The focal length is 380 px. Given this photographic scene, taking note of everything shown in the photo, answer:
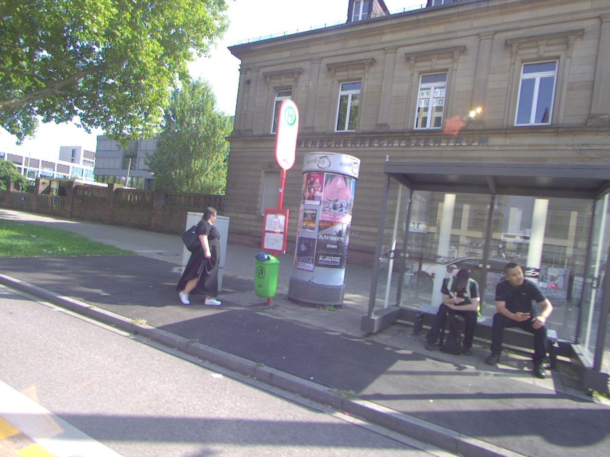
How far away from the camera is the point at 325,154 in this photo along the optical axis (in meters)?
6.97

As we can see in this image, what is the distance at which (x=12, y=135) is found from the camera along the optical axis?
27.3m

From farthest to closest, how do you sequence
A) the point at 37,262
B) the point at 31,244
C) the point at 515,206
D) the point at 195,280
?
1. the point at 515,206
2. the point at 31,244
3. the point at 37,262
4. the point at 195,280

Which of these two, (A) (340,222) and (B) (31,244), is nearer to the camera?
(A) (340,222)

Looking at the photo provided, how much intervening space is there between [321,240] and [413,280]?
22.7 ft

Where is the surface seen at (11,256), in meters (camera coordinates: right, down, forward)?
(-7.07, 0.65, 8.82)

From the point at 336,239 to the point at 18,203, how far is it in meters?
33.1

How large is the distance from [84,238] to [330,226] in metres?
11.8

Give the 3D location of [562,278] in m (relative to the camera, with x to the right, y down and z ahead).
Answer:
(7.98, 1.51, 11.88)

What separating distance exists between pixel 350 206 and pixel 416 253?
8153 millimetres

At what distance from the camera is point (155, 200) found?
21.7 metres

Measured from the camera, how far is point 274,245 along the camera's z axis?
6691mm

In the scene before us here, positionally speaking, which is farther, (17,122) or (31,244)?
(17,122)

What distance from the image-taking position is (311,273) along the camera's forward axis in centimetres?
704

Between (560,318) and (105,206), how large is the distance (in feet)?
81.3

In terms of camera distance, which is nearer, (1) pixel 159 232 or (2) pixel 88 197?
(1) pixel 159 232

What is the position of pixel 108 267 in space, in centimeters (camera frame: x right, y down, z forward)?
(-468, 89, 878)

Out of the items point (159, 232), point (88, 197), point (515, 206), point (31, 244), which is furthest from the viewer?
point (88, 197)

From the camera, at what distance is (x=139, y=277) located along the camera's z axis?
8.05m

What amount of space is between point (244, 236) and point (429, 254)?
8.79 meters

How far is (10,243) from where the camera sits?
9.99 m

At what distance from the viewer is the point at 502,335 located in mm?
5007

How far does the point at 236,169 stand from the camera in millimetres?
19051
